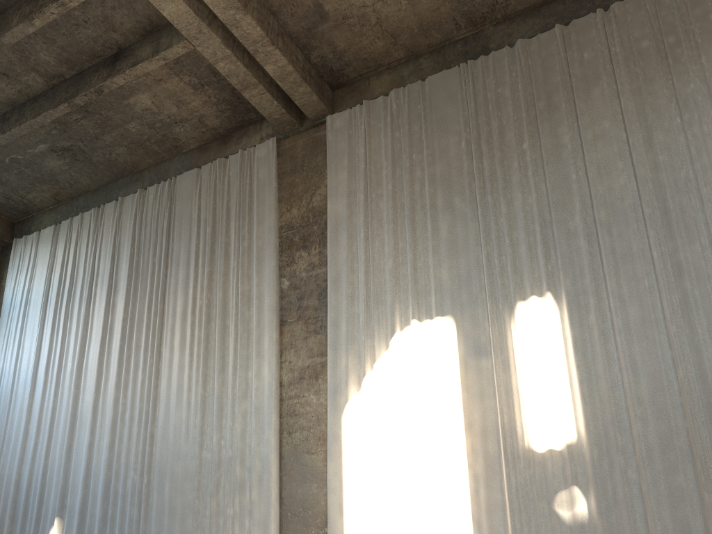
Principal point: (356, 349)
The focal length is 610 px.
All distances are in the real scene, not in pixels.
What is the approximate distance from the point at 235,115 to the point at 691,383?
925 cm

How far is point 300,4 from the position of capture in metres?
9.50

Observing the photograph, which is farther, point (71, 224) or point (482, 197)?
point (71, 224)

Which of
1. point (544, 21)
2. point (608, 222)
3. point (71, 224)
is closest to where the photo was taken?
point (608, 222)

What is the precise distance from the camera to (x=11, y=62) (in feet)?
34.3

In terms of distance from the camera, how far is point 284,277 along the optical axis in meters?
10.6

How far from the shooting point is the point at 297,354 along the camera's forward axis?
9.97 meters

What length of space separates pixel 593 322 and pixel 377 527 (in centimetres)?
391

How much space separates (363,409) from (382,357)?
812 millimetres

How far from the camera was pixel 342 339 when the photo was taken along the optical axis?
944 centimetres

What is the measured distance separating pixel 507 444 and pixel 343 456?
94.1 inches

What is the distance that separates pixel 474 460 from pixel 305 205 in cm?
548

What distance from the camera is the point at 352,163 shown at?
10.4 meters

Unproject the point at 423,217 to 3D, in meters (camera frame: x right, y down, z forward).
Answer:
(1.03, -2.03, 9.38)

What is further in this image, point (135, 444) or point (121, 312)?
point (121, 312)

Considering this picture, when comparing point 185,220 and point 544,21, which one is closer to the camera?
point 544,21

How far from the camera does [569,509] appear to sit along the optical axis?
724 cm

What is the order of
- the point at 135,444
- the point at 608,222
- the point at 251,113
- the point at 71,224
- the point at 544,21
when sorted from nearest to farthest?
the point at 608,222
the point at 544,21
the point at 135,444
the point at 251,113
the point at 71,224

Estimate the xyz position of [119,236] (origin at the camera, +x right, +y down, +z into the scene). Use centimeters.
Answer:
(-494, -238, 1279)

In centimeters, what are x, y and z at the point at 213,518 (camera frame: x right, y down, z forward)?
(-223, 264, 957)

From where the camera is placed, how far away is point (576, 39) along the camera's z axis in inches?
353

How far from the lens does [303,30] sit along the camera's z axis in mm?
9962

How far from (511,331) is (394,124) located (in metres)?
4.25
